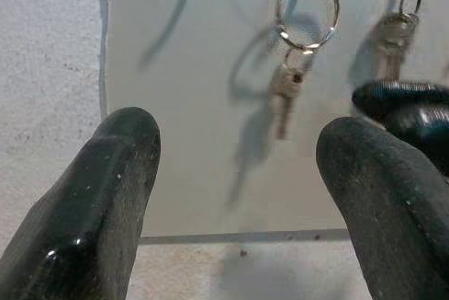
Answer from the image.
- Depth of the small key at column 398, row 28 from the viewer in inches? Use a full sentence.
- The depth of the small key at column 398, row 28 is 9 inches.
